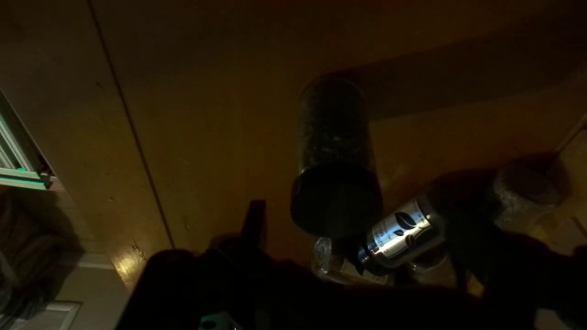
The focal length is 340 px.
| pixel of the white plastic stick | white plastic stick not visible |
| table position in the image | (220,114) |
| spice bottle pixel | (336,154) |
